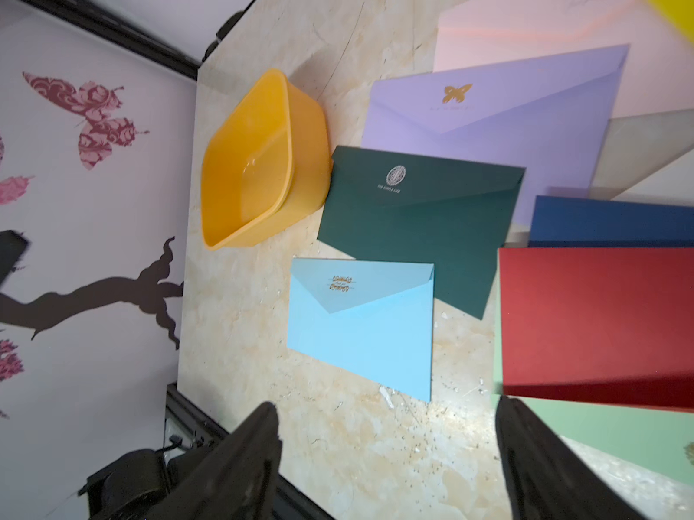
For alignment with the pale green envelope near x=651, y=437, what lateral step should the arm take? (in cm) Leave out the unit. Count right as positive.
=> 14.0
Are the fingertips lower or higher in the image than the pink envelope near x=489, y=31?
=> lower
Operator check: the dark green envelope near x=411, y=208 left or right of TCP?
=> right
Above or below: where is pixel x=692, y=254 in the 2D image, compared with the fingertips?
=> above
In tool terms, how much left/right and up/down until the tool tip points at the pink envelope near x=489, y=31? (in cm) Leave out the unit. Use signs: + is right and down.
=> [8.1, -13.1]
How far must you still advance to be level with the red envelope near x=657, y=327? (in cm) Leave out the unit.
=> 5.9
